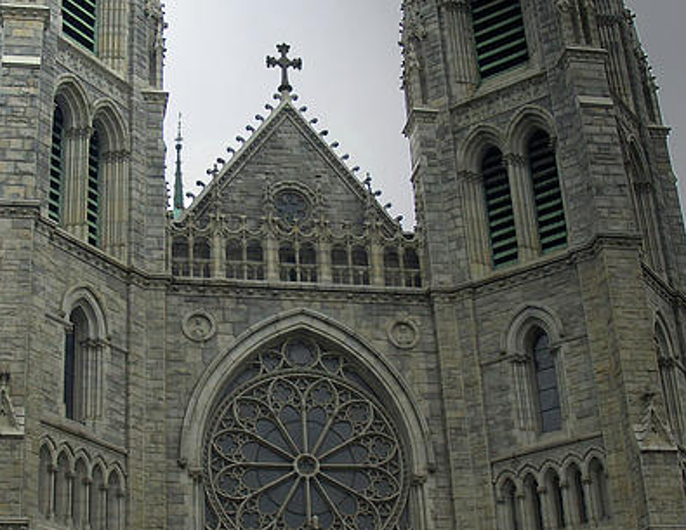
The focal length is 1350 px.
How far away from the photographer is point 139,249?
34.4 m

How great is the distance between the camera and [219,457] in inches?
1309

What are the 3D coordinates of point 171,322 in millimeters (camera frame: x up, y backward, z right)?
(-1452, -34095, -4357)

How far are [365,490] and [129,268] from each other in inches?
319

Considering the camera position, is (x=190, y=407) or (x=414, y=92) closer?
(x=190, y=407)

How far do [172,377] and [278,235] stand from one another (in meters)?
5.11

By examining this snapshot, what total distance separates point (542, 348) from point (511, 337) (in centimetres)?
86

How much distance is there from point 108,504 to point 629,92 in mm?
18974

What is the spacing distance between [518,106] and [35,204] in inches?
540

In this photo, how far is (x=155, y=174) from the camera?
35693 mm

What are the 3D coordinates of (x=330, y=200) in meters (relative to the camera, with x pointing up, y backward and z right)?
(1.81, -38.10, -0.35)

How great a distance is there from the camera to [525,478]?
3288 cm

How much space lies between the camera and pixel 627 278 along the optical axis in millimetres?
33172

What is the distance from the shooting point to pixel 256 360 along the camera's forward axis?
114 ft

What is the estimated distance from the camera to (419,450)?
111 ft

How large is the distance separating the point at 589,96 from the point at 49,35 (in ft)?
46.5

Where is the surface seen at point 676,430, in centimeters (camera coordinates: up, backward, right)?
(-405, -3334, 818)

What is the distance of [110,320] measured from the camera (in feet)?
107

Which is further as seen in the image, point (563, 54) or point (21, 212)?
point (563, 54)

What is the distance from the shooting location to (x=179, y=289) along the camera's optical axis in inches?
1361
